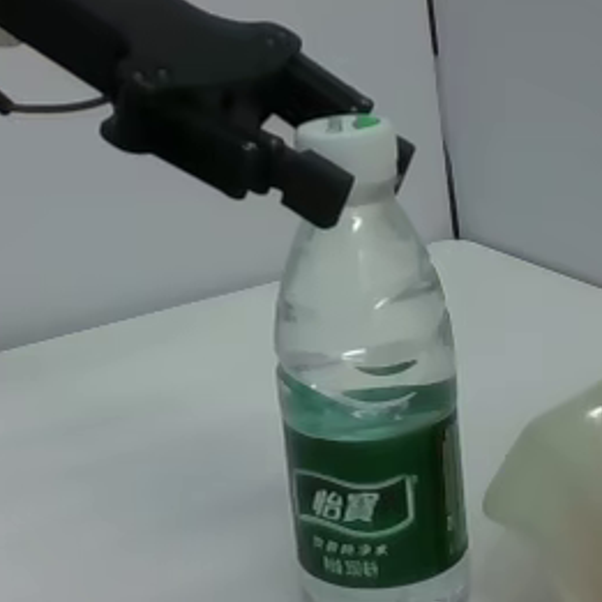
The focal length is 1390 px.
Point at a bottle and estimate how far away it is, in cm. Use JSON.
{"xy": [363, 330], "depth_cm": 45.2}
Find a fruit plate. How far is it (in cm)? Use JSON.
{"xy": [589, 478], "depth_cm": 52.3}
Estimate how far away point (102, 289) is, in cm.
92.5
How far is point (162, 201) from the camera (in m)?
0.923
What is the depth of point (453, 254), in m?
0.970
